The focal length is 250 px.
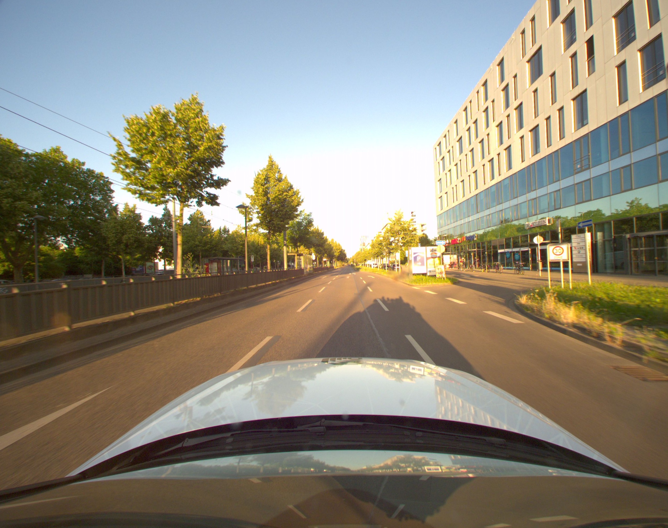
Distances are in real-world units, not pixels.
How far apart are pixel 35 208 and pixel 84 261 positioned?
3226 cm

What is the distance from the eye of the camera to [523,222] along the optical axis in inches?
1052

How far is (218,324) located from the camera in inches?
259

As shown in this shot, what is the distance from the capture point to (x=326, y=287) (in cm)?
1665

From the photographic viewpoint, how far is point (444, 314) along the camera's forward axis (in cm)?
723

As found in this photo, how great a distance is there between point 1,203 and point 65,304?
26537mm

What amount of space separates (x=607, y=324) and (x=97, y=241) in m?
42.0

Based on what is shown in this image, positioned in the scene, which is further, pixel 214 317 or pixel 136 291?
pixel 214 317

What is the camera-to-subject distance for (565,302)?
6850 millimetres

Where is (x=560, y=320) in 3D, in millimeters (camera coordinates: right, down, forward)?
(4931, 1271, 5563)

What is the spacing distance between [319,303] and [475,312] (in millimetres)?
5403

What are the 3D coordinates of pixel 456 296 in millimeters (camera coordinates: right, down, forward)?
(4982, 1425, 10545)

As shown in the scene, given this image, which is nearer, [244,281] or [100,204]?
[244,281]

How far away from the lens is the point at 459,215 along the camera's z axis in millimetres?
41729

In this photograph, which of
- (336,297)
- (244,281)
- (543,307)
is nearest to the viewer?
(543,307)

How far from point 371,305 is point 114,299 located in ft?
23.9

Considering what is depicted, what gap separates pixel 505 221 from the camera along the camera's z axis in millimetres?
29879

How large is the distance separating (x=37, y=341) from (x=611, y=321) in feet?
33.8

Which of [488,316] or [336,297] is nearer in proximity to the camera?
[488,316]

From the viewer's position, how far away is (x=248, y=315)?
298 inches

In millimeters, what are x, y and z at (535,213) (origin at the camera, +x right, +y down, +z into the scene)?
(19648, -4781, 24939)

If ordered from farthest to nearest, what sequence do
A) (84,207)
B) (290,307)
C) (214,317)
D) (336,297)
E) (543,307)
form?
(84,207) → (336,297) → (290,307) → (214,317) → (543,307)

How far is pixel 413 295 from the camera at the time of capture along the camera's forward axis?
1155cm
